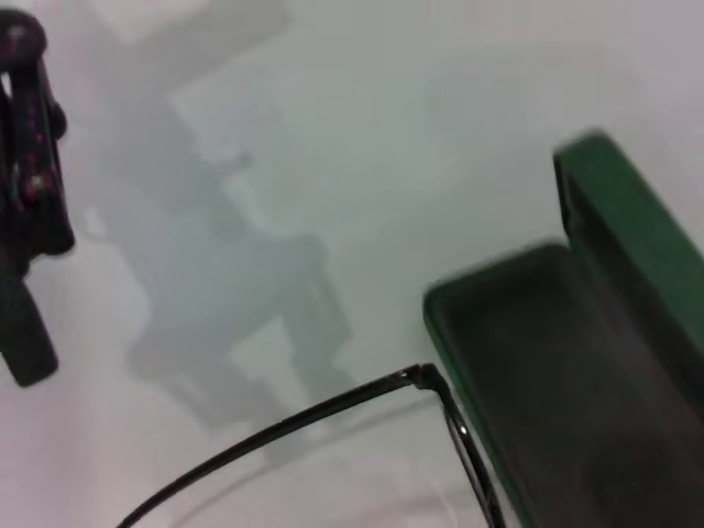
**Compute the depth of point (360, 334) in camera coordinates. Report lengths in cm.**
25.0 centimetres

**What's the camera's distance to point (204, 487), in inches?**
9.0 inches

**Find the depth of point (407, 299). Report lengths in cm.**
25.6 centimetres

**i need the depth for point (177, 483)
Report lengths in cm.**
22.8 centimetres

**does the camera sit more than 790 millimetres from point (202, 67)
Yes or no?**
No

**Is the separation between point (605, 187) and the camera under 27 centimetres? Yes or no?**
Yes

